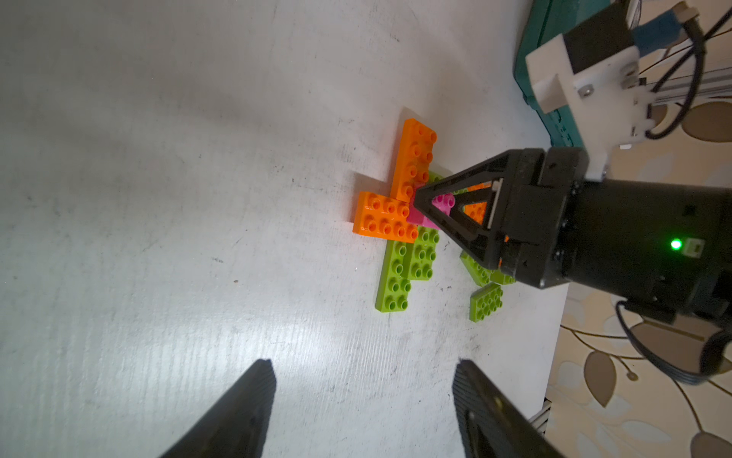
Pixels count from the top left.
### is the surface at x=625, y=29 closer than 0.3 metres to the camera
Yes

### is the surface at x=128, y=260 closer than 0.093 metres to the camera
No

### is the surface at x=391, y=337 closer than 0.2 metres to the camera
No

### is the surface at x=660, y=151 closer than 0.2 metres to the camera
No

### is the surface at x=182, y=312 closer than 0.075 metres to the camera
No

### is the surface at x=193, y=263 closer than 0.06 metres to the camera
No

